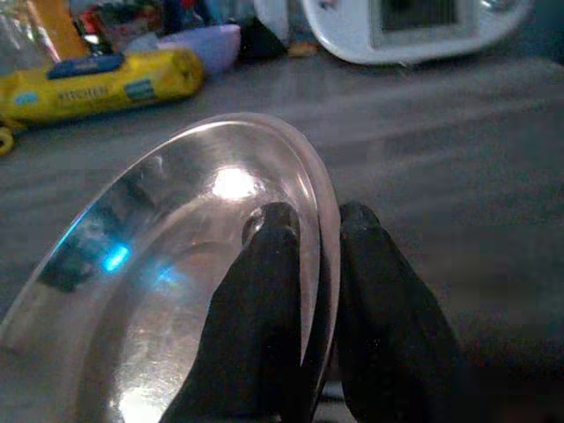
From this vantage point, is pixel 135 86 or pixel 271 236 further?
pixel 135 86

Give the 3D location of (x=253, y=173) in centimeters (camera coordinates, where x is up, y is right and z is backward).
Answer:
(1.5, -1.3, -15.0)

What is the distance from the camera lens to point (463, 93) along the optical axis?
32.6 centimetres

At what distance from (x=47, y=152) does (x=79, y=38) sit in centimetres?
28.0

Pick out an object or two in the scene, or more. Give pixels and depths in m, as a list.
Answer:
- plate (176, 264): 0.167 m

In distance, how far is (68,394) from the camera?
5.63 inches

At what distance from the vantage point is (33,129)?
430 millimetres

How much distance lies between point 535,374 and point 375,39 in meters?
0.379

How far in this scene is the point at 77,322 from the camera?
16.3 centimetres

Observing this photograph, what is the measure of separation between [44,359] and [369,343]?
15.2cm

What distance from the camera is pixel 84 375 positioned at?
14.9 centimetres

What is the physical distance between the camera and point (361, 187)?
22.0 cm

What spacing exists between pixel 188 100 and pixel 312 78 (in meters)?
0.155

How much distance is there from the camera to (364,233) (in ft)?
0.252

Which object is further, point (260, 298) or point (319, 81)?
point (319, 81)

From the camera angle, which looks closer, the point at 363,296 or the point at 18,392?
the point at 363,296

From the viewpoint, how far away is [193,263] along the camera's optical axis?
0.162 m

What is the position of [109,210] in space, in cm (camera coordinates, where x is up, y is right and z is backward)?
(-0.1, -8.8, -17.9)
